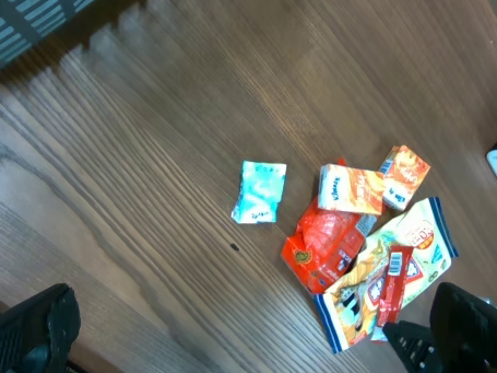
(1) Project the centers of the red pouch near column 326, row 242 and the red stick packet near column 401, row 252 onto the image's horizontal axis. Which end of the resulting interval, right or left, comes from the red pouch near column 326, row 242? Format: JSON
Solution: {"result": "left"}
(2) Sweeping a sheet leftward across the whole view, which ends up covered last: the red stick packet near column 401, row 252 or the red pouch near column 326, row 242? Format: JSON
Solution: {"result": "the red pouch"}
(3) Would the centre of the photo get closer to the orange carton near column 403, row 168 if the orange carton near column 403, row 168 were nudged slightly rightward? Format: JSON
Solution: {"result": "no"}
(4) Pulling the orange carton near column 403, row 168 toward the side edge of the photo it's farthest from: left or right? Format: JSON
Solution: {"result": "left"}
